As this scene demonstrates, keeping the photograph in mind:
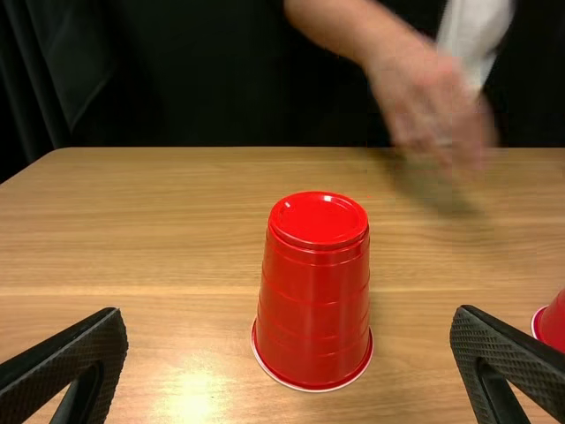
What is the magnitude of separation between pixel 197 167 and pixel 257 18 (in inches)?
10.15

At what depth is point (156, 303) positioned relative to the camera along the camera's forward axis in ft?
0.991

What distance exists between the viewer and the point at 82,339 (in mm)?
68

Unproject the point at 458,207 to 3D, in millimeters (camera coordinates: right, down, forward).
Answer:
(224, -4, 444)

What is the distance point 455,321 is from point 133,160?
0.574 metres

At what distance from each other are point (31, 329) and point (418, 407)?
0.300 meters

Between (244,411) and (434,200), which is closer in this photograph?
(244,411)

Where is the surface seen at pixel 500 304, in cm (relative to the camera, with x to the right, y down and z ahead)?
(18.9, 8.3, 30.2)

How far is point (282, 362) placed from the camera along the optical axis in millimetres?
234

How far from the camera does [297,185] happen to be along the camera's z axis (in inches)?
19.31

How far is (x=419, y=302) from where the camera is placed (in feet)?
0.999

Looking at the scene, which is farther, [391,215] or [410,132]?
[391,215]

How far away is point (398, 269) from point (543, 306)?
125mm

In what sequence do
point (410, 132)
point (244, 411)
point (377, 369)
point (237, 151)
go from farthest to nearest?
point (237, 151) → point (410, 132) → point (377, 369) → point (244, 411)

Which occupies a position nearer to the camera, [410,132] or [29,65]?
[410,132]

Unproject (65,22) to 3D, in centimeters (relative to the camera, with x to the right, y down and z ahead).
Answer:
(-37.2, -31.8, 57.8)

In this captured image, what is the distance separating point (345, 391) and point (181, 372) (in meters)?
0.117

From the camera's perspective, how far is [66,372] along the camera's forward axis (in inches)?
2.42

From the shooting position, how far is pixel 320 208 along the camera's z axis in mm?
226

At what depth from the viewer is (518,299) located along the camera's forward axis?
30.7 centimetres

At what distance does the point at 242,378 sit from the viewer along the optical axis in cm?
24.2

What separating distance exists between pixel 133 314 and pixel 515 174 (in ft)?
1.828

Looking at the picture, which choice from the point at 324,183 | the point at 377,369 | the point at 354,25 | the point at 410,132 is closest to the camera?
the point at 377,369
